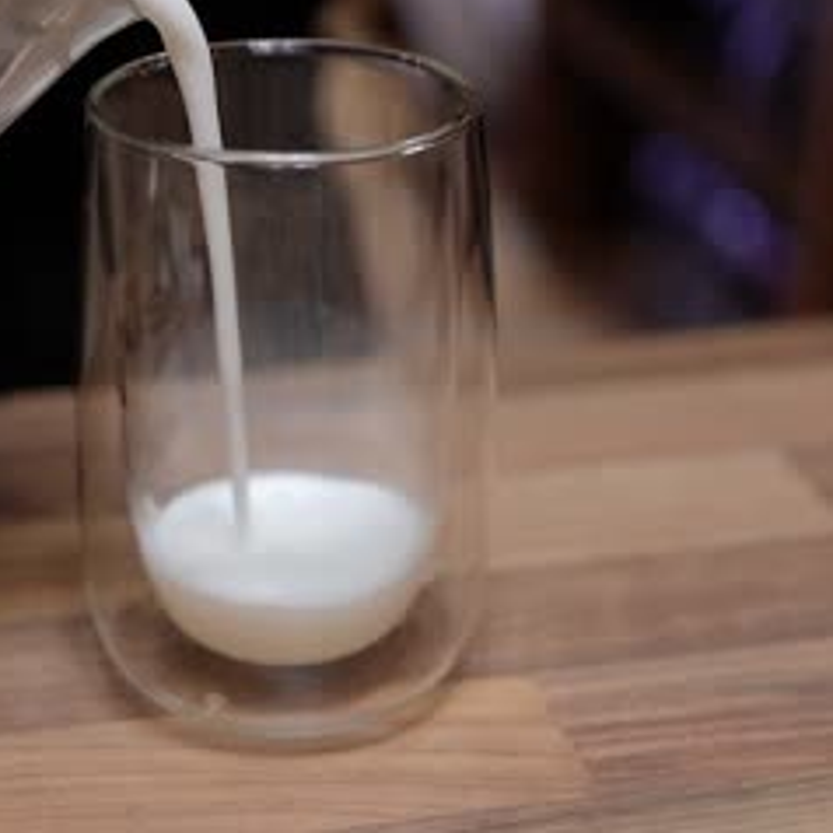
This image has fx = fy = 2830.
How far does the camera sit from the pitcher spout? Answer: 53.8 cm.
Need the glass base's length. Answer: 6.7 cm.
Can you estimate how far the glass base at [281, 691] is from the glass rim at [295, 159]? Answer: 11.5 cm.
